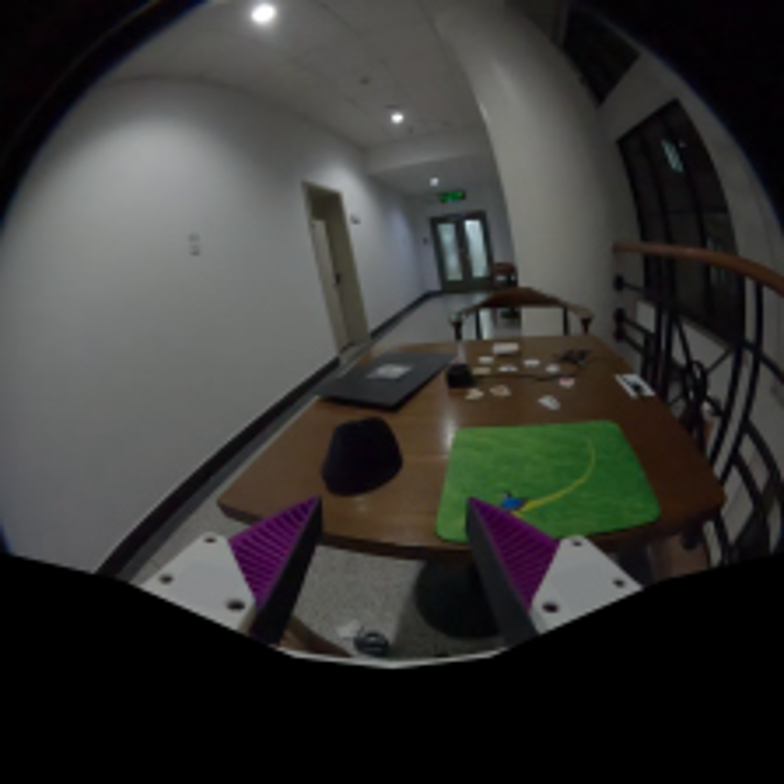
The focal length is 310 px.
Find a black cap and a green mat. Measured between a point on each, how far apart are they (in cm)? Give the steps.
Black cap: at (358, 453), depth ≈ 36.7 cm
Green mat: at (561, 474), depth ≈ 31.5 cm
Offset in the image plane ≈ 24.3 cm
Depth offset = 36.7 - 31.5 = 5.2 cm
Straight-line distance = √(offset in the image plane² + depth offset²) = √(24.3² + 5.2²) = 24.9 cm
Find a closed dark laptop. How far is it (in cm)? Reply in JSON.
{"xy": [386, 372], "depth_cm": 71.0}
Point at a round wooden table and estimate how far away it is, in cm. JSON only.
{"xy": [439, 428], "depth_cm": 47.0}
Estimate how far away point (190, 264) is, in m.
1.47
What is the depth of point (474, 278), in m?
6.33
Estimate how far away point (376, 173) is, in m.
3.88
